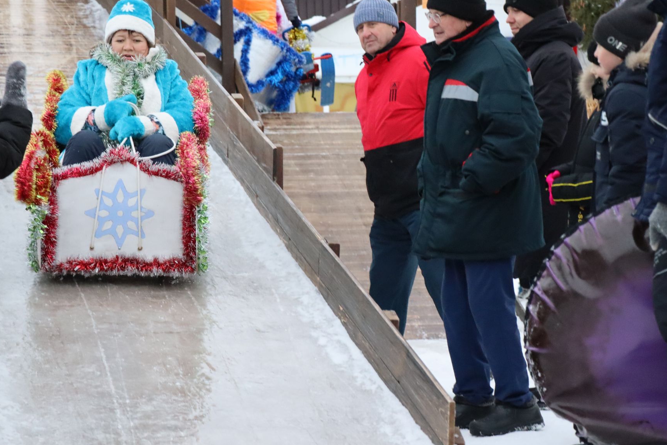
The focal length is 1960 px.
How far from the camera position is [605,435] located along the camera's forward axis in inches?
219

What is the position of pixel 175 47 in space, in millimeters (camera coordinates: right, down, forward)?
(-1071, -1181, 13266)

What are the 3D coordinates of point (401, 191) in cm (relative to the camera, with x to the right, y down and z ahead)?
(28, -12, 799)

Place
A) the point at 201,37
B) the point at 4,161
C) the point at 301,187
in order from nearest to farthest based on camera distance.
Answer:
the point at 4,161 → the point at 301,187 → the point at 201,37

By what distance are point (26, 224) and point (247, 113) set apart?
5.65 metres

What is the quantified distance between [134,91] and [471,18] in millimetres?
2511

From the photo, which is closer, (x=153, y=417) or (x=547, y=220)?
(x=153, y=417)

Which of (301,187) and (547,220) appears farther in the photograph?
(301,187)

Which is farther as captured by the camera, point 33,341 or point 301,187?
point 301,187

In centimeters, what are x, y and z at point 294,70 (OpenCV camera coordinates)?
(-32, -127, 1638)

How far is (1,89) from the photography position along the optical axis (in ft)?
41.6

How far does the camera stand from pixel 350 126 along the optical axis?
15.3 meters

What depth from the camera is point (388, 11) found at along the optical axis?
8017mm

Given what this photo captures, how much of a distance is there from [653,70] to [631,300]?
661mm

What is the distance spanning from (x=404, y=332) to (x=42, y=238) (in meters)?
2.60

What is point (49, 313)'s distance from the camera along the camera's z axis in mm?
7364

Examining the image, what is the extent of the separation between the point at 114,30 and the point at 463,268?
265cm

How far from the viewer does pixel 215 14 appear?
16523 mm

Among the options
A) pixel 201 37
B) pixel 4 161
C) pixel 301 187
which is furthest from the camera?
pixel 201 37

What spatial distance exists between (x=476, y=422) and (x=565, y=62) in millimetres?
2204

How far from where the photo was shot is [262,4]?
55.2ft

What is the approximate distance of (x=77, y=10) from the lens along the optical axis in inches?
659

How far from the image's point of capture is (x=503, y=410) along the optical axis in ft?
21.1
